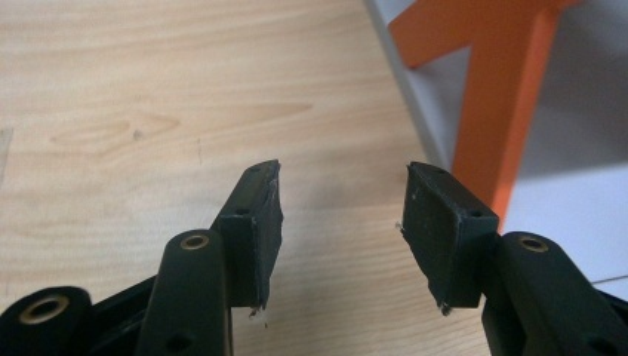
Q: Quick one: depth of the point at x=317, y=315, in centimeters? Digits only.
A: 13
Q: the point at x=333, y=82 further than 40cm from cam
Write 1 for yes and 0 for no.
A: 0
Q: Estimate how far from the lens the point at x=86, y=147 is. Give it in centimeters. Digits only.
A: 16
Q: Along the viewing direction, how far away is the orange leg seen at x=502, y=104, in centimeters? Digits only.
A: 12
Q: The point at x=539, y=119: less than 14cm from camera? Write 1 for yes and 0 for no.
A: 0
